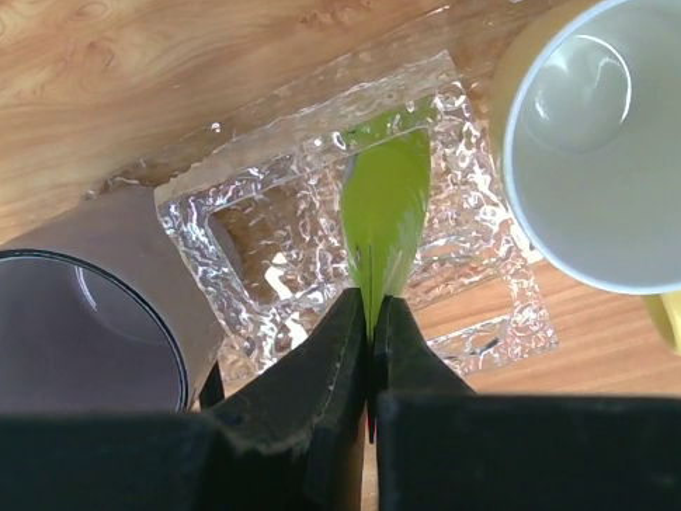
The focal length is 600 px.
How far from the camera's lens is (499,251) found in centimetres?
18.3

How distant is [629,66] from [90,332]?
0.257 m

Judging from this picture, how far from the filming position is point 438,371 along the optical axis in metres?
0.093

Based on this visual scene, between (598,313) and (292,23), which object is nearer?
(292,23)

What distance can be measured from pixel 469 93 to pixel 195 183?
0.119 meters

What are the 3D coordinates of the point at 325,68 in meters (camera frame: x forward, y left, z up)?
(0.247, 0.006, 0.077)

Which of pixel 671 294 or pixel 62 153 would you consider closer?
pixel 671 294

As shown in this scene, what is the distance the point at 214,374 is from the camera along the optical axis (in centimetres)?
28.1

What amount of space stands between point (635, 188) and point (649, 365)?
12.9 cm

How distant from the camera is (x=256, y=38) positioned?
24.9cm

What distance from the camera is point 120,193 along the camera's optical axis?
0.855ft

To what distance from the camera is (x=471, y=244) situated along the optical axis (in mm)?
184

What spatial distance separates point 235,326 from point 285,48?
118mm

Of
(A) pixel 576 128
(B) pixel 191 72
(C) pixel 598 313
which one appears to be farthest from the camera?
(C) pixel 598 313

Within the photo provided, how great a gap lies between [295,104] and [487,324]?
121 mm

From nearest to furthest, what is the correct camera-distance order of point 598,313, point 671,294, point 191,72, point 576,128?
1. point 671,294
2. point 576,128
3. point 191,72
4. point 598,313

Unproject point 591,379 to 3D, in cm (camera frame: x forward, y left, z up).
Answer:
(29.3, -12.6, -6.2)

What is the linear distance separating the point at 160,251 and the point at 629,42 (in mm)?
185

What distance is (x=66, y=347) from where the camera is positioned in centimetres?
27.0

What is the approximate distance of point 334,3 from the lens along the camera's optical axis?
23.9 cm

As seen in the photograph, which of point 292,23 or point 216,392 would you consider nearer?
point 292,23

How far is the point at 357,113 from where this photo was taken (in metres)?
0.180

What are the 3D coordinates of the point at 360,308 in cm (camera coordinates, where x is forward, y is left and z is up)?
(12.6, -0.4, -1.1)
